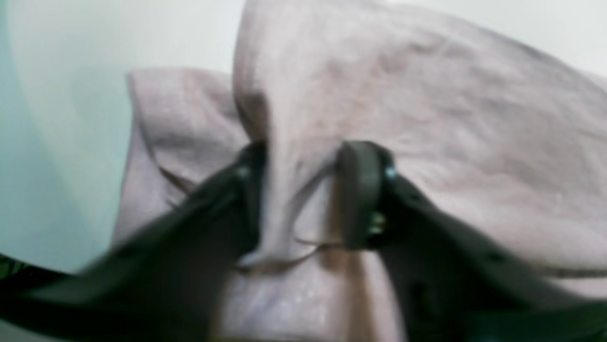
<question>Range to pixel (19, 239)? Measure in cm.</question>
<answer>11 cm.</answer>
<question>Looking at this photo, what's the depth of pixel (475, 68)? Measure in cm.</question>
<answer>13 cm.</answer>
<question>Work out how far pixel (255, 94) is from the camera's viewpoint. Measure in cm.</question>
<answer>11 cm.</answer>
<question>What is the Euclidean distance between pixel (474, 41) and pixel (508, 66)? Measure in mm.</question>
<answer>22 mm.</answer>
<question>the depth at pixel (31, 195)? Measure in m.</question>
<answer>0.11 m.</answer>
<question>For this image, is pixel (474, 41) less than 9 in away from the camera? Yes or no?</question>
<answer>Yes.</answer>
